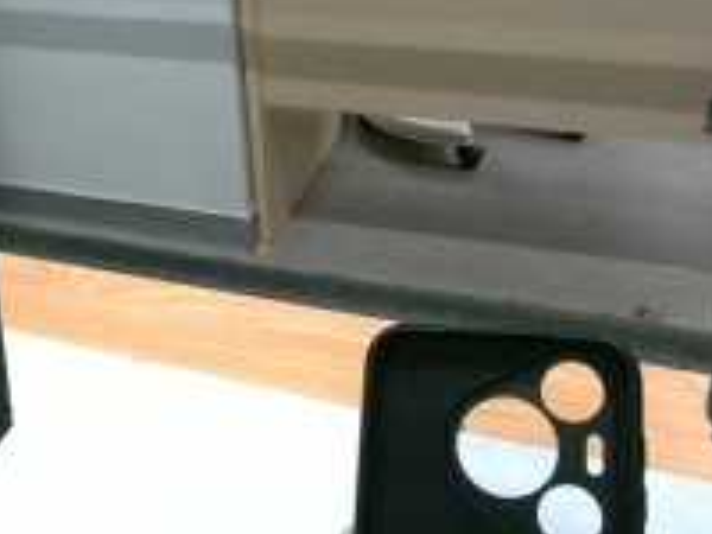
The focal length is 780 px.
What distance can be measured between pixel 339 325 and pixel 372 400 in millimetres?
228

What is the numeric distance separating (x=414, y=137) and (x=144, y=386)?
162.5 cm

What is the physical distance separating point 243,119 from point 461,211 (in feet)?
1.881

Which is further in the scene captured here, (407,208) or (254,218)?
(407,208)

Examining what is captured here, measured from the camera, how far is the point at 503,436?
37.3cm

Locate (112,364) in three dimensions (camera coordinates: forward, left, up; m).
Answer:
(0.405, 0.130, -0.052)

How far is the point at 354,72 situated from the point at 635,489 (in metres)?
1.262

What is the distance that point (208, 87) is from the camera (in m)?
1.464

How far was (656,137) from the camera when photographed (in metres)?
1.333

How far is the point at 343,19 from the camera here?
1351 millimetres

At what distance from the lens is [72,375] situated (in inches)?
15.67

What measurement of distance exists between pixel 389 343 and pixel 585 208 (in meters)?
1.659

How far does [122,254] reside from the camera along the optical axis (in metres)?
1.653

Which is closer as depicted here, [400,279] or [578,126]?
[578,126]

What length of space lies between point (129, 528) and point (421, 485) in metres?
0.150

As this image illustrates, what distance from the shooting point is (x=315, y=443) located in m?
0.363

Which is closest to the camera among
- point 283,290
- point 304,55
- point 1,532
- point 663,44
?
point 1,532

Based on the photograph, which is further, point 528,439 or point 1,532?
point 528,439

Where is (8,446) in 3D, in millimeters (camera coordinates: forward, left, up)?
(356, 164, -85)

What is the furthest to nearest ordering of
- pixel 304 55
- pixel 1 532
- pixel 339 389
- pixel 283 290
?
pixel 283 290 → pixel 304 55 → pixel 339 389 → pixel 1 532

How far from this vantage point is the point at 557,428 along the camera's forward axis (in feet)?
0.760

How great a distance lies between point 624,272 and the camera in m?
1.606

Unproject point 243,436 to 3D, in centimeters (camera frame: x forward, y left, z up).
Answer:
(36.4, 5.3, -7.9)
